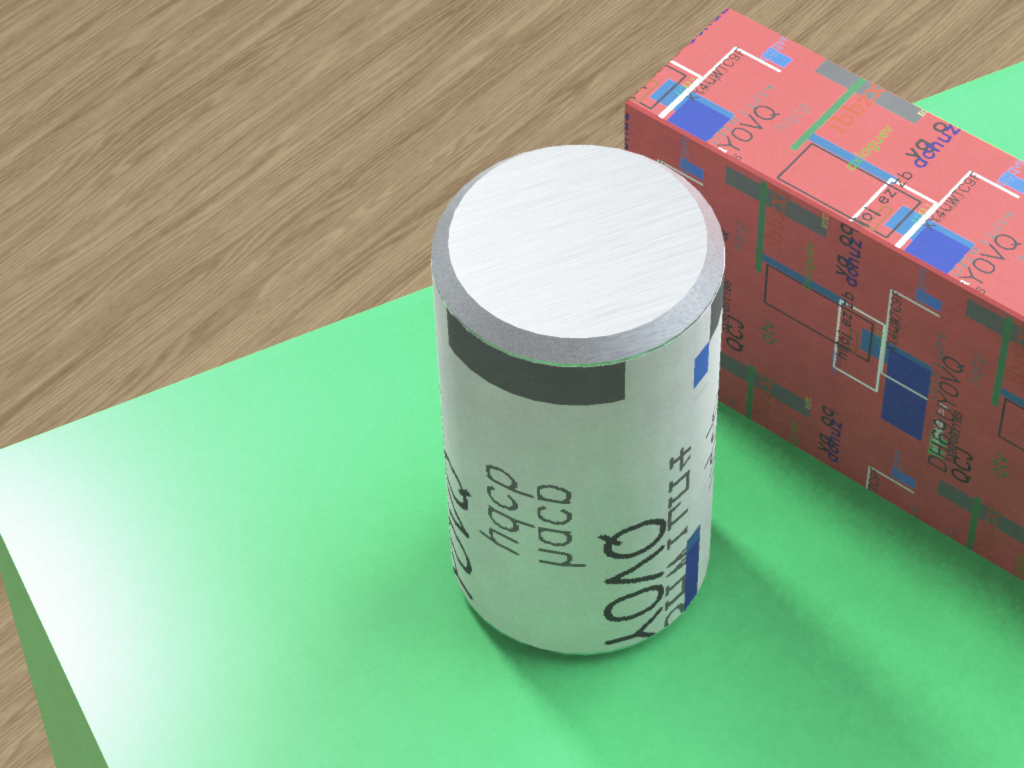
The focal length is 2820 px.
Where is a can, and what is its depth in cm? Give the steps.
Location: (579, 393)
Edge pixels: (440, 400), (717, 400)
Size in pixels = 717 - 440 = 277 px
True size ≈ 6.4 cm
Distance from the camera = focal length * true size / size in pixels = 2820 * 6.4 / 277 = 65.2 cm
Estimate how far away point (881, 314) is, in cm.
68.4
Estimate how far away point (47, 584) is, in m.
0.72
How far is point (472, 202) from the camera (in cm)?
63.9
